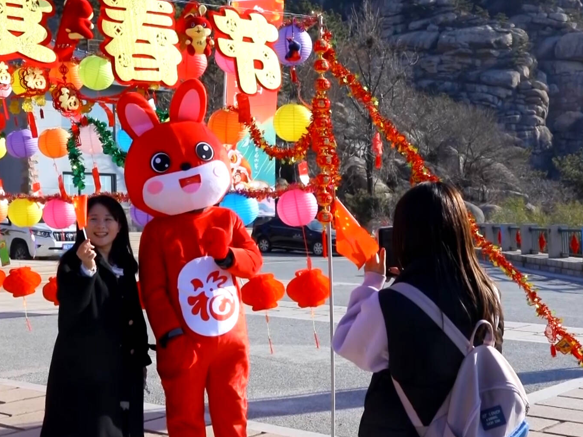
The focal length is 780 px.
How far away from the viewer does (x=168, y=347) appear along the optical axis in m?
3.90

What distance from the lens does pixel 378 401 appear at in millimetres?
2478

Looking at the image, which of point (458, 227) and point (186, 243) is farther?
point (186, 243)

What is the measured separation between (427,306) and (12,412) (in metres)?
4.36

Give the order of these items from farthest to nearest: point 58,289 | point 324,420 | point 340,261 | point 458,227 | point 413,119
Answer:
point 413,119
point 340,261
point 324,420
point 58,289
point 458,227

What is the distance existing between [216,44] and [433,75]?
52.0 metres

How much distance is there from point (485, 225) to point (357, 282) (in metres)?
10.5

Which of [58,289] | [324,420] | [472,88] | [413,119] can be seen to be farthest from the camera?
[472,88]

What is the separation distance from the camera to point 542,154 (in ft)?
179

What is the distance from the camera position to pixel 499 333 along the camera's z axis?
2.54 metres

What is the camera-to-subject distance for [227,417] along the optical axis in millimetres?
3895

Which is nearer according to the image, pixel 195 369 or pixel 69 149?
pixel 195 369

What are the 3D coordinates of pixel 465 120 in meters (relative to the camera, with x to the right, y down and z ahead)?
(8.73, -4.91, 38.47)

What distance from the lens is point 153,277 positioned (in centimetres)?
399

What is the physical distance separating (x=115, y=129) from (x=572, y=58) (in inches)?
2239

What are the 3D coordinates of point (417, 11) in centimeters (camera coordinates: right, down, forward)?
(951, -1573, 5836)

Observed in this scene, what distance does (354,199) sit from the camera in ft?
104

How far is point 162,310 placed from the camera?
3.94m

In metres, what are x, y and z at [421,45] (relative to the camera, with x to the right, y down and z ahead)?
(9.41, -12.50, 55.78)

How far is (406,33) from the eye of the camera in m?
58.4

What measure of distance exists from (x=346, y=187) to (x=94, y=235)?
1224 inches

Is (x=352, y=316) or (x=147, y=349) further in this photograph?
(x=147, y=349)

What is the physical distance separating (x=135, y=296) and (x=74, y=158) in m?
1.96
